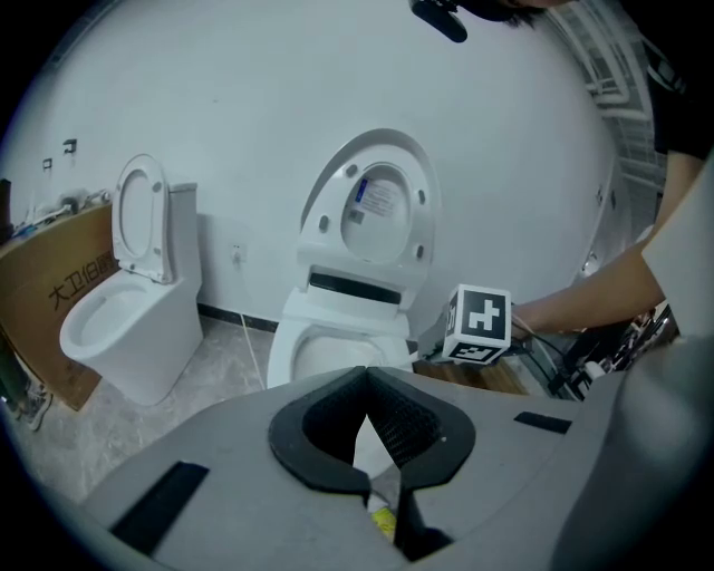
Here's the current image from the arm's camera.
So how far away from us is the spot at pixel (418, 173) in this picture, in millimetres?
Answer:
487 millimetres
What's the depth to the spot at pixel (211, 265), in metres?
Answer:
0.635 metres
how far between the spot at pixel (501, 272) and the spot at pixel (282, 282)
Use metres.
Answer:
1.204 metres
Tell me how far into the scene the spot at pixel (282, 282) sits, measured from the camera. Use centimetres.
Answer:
71.9 centimetres
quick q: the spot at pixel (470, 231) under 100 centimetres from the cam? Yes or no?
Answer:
yes
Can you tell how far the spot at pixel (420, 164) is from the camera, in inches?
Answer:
19.4 inches
